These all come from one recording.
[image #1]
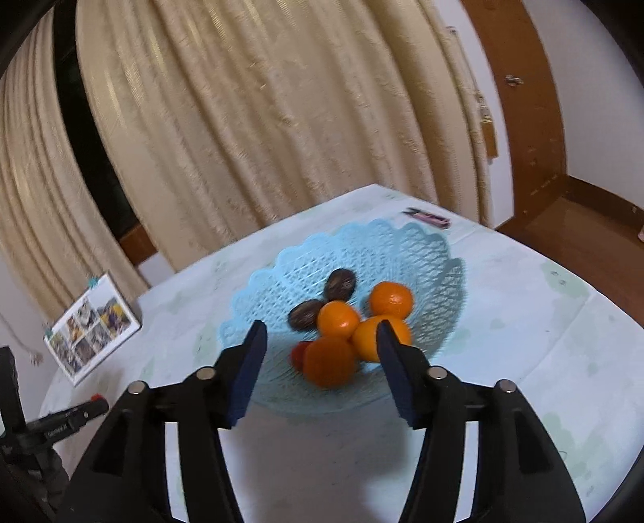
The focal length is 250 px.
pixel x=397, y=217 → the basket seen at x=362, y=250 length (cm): 14.0
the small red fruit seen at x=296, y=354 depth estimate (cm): 19.8
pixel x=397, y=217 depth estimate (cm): 38.2
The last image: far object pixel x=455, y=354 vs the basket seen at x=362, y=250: basket seen at x=362, y=250
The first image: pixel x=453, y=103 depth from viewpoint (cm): 62.7
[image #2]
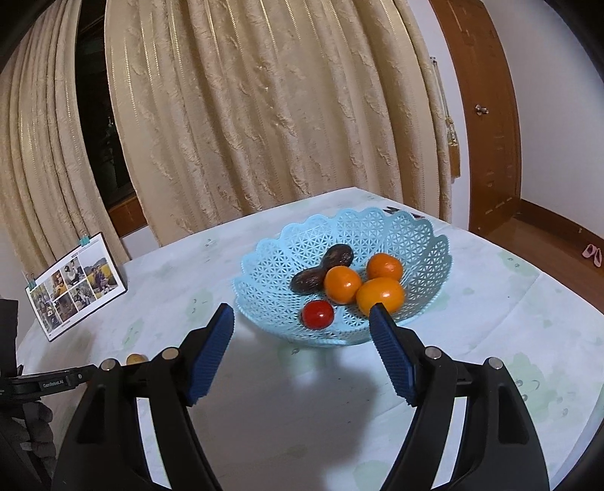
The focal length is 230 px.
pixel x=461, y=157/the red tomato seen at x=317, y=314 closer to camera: red tomato seen at x=317, y=314
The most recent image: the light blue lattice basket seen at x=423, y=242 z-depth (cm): 23.0
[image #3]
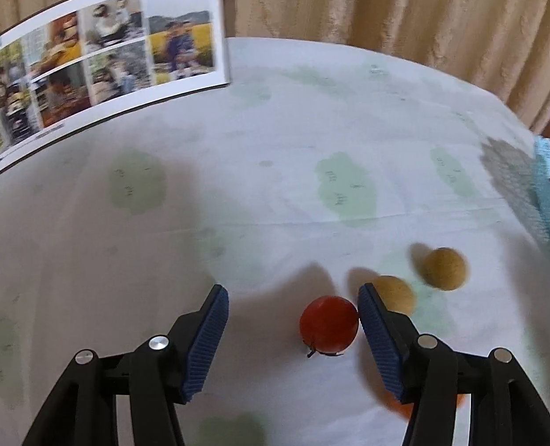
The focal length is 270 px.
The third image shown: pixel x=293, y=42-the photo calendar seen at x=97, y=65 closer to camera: photo calendar seen at x=97, y=65
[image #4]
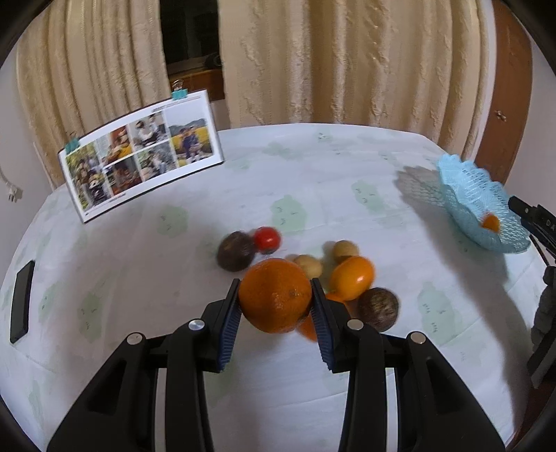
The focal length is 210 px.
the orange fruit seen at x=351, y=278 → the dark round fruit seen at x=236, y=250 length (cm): 10.7
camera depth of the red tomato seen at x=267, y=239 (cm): 21.2
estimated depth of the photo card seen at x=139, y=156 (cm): 29.3
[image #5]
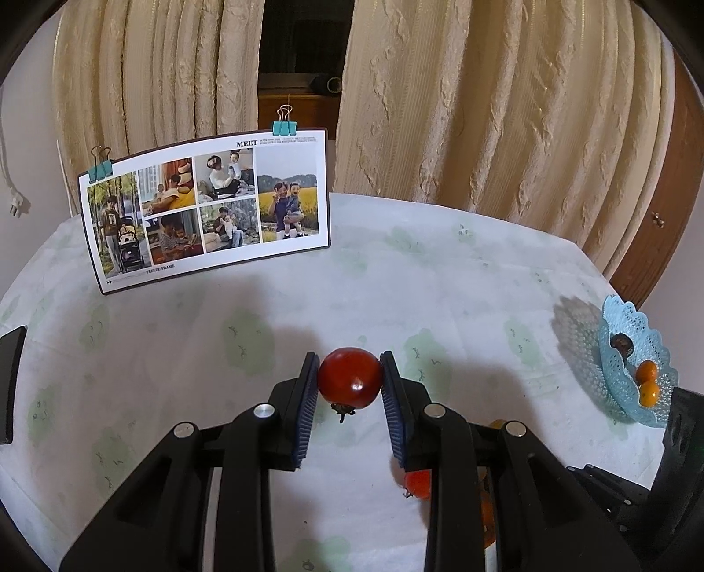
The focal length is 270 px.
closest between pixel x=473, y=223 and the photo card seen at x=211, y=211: photo card seen at x=211, y=211
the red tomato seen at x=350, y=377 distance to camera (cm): 11.3
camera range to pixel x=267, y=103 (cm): 50.8
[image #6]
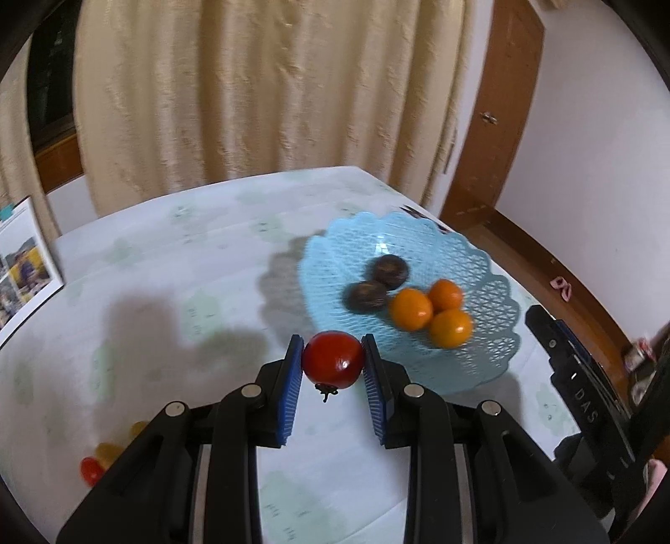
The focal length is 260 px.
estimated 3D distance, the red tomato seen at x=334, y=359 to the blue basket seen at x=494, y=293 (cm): 21.6
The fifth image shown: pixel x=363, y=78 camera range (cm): 45.0
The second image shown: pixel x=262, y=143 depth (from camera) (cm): 72.5
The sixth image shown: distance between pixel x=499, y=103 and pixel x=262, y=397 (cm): 192.5
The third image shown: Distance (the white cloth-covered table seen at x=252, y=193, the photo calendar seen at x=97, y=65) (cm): 21.0
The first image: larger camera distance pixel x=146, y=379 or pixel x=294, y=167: pixel x=294, y=167
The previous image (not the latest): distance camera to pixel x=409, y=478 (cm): 13.5
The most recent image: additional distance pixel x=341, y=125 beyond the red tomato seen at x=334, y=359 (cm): 58.2
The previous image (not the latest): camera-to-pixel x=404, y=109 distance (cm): 48.1
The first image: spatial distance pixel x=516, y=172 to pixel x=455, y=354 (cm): 149.2
